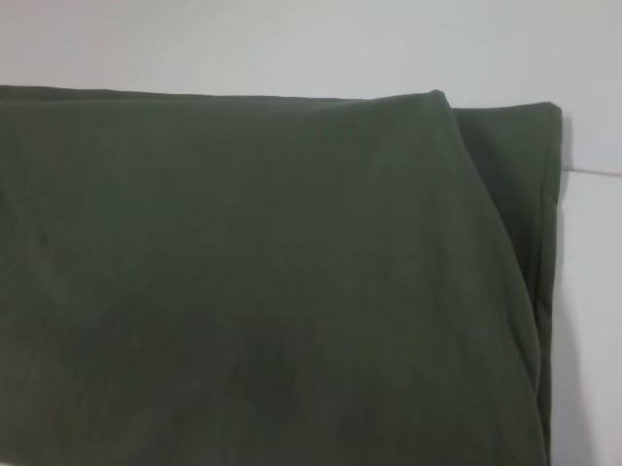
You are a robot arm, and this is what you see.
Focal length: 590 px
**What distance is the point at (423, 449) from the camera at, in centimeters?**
22.2 cm

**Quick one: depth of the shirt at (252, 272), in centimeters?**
28.3 cm

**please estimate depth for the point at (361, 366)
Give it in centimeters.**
24.5 cm

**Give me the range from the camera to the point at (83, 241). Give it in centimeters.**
31.3 cm

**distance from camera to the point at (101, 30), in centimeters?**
45.4 cm

